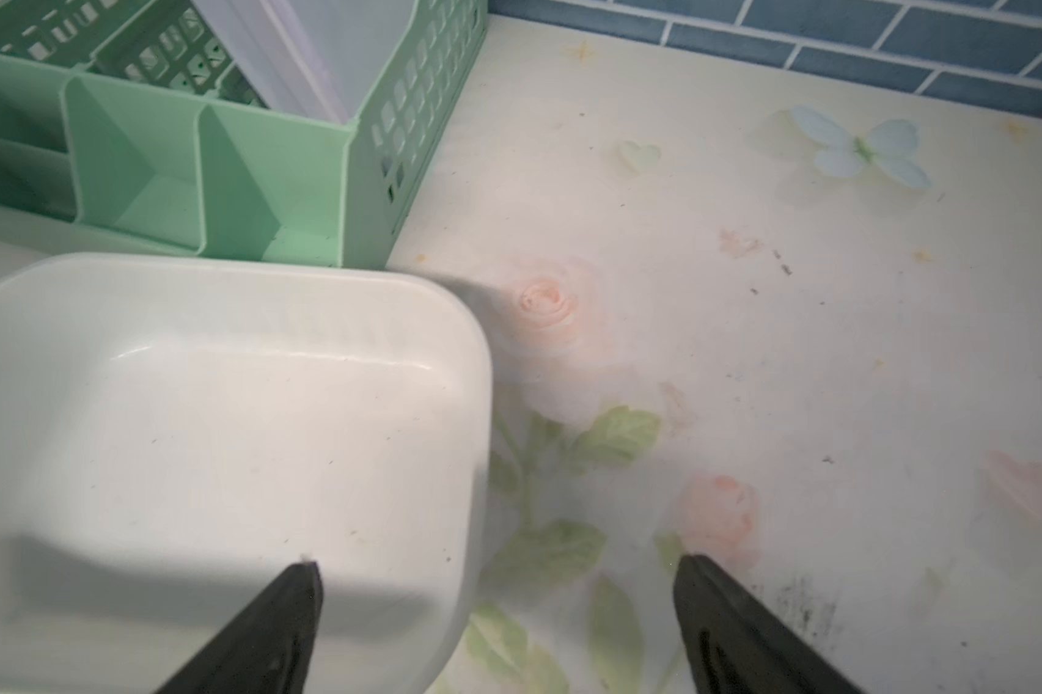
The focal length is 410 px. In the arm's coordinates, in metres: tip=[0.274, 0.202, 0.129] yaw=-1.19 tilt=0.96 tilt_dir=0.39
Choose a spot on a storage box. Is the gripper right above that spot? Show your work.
Storage box: pixel (274, 317)
Spot straight below the gripper: (489, 577)
Error right in the picture: about -0.121 m
Error up in the picture: about 0.120 m
Picture right, in the arm's axes = (cos(yaw), sin(yaw)) = (cos(-1.19), sin(-1.19)) = (0.372, -0.928)
Picture up, in the arm's axes = (-sin(yaw), cos(yaw)) = (0.928, 0.372)
Move = error right * picture right + error up * picture up = -0.121 * (0.372, -0.928) + 0.120 * (0.928, 0.372) = (0.066, 0.157) m
Goal = tip + move = (0.274, 0.202) + (0.066, 0.157) = (0.340, 0.359) m
Distance to move = sqrt(0.066^2 + 0.157^2) = 0.170 m
Lined up (within 0.02 m)? 0.170 >= 0.02, so no
